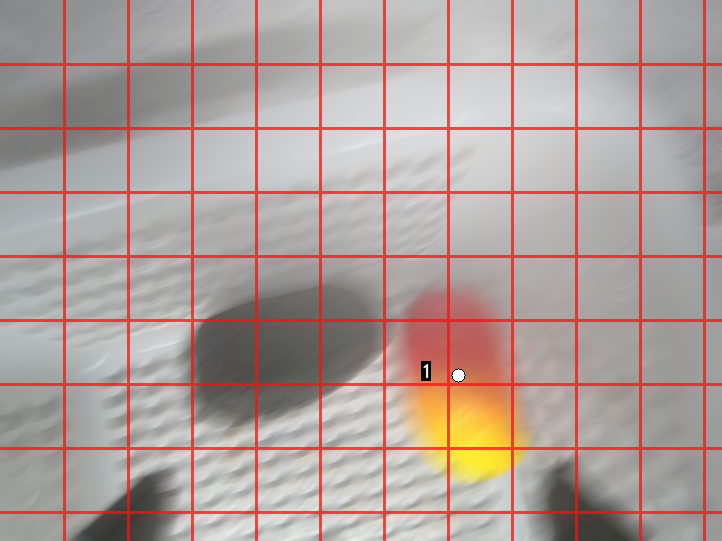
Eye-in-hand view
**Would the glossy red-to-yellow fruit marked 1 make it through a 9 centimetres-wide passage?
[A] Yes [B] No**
[A]

